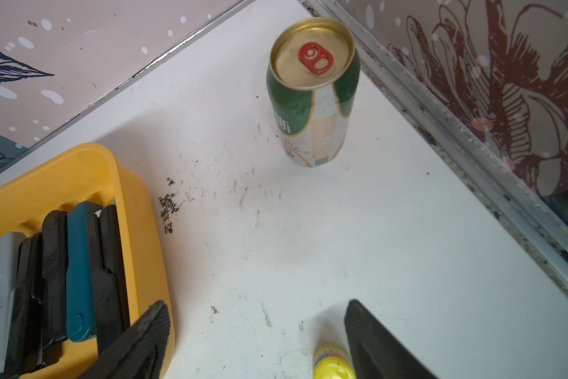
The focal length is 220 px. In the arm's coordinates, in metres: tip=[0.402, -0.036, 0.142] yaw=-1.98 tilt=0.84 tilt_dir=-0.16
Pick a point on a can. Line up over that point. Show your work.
Can: pixel (313, 71)
Spot straight below the gripper: (293, 289)
Gap right in the image ≈ 0.032 m
Gap up in the image ≈ 0.127 m
Image right, in the arm's axes = (cos(yaw), sin(yaw)) = (cos(-1.98), sin(-1.98)) = (-0.398, -0.917)
Image up, in the arm's axes = (-sin(yaw), cos(yaw)) = (0.917, -0.398)
Move = gap right × image right + gap up × image up = 0.032 × (-0.398, -0.917) + 0.127 × (0.917, -0.398) = (0.104, -0.080) m
Goal = tip + move = (0.402, -0.036) + (0.104, -0.080) = (0.506, -0.116) m
Length of the move = √(0.104² + (-0.080)²) = 0.131 m
Lined up to begin with (within 0.02 m)? 0.131 ≥ 0.02, so no
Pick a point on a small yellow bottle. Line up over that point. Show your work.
Small yellow bottle: pixel (332, 364)
Spot straight below the gripper: (293, 289)
Gap right in the image ≈ 0.030 m
Gap up in the image ≈ -0.045 m
Image right, in the arm's axes = (cos(yaw), sin(yaw)) = (cos(-1.98), sin(-1.98)) = (-0.398, -0.917)
Image up, in the arm's axes = (-sin(yaw), cos(yaw)) = (0.917, -0.398)
Move = gap right × image right + gap up × image up = 0.030 × (-0.398, -0.917) + (-0.045) × (0.917, -0.398) = (-0.053, -0.010) m
Goal = tip + move = (0.402, -0.036) + (-0.053, -0.010) = (0.349, -0.046) m
Length of the move = √((-0.053)² + (-0.010)²) = 0.054 m
Lined up to begin with (within 0.02 m)? 0.054 ≥ 0.02, so no
